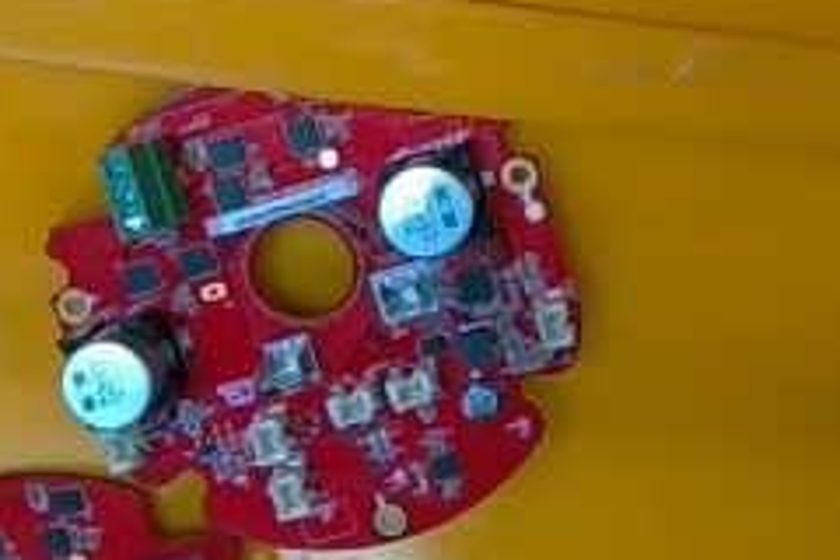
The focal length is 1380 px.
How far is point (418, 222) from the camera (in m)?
0.228
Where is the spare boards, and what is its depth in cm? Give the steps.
Position in the image: (309, 309)
Edges: (58, 294), (572, 355)
Size in pixels = sqrt((572 - 58)^2 + (355 - 294)^2) = 518 px
Physical size: about 9.4 cm
Depth = focal length * physical size / size in pixels = 1380 * 9.4 / 518 = 25.0 cm
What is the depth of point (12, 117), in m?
0.243
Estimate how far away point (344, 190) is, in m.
0.244
